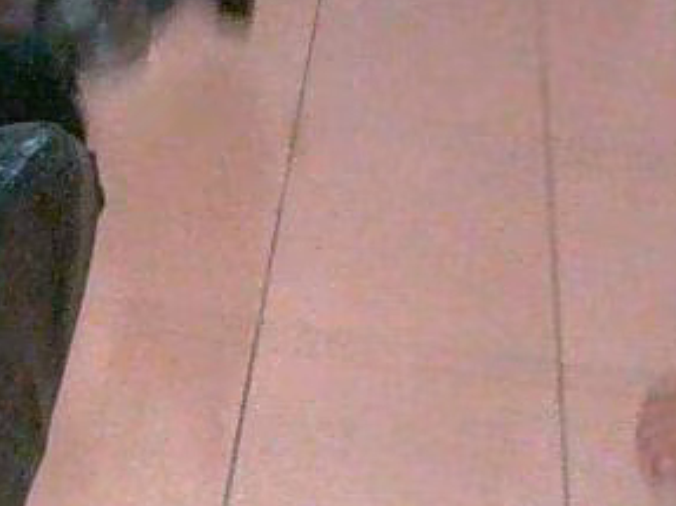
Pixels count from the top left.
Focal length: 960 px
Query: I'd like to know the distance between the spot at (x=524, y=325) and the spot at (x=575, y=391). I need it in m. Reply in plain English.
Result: Around 0.079 m.
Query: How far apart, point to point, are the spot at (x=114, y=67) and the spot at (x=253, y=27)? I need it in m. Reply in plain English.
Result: 0.181 m
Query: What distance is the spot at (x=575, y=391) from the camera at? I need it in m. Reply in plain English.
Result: The depth is 0.907 m.
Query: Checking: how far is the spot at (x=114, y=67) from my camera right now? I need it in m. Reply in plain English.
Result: About 1.070 m from the camera.
